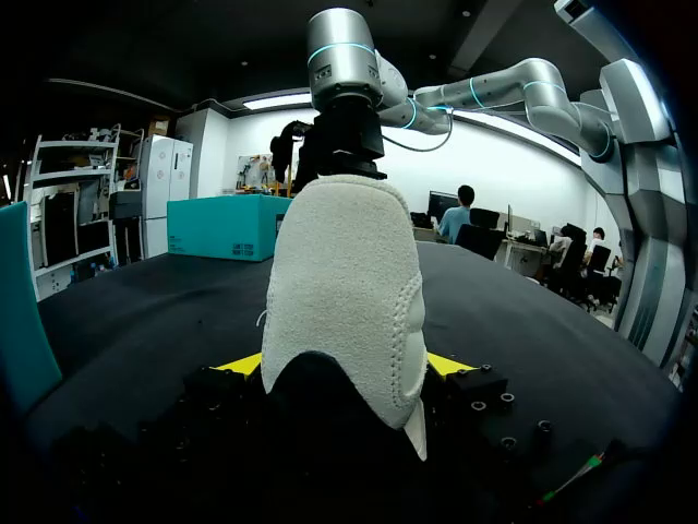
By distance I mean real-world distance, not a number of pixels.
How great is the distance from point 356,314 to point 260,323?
0.174 metres

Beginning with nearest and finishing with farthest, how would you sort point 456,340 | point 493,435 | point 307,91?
point 493,435, point 456,340, point 307,91

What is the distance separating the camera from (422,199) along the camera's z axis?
2.988 meters

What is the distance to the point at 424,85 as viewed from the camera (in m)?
2.290

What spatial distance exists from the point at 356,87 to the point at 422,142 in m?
3.230

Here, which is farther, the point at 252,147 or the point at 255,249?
the point at 252,147

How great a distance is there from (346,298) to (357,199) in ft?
0.116

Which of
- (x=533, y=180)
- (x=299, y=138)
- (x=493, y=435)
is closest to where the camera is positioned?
(x=493, y=435)

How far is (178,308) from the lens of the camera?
21.7 cm

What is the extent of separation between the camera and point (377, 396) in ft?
0.220

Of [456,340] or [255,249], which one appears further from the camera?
[255,249]

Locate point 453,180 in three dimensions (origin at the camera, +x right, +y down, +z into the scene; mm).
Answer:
(1518, -1243, 2886)

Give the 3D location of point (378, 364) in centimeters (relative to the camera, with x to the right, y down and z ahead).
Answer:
(1.0, 3.1, 7.0)

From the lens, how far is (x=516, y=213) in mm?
2848

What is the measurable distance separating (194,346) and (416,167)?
330.7 cm

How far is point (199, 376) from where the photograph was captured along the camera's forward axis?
0.215ft

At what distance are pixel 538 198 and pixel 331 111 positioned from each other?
13.716 ft

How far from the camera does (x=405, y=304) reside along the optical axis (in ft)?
0.248

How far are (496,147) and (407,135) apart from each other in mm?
1488

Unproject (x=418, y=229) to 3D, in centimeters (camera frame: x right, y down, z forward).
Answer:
(82.3, -43.6, 255.6)

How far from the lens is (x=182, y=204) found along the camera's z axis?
439mm

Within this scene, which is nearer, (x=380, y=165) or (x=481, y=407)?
(x=481, y=407)

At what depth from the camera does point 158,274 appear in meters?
0.319
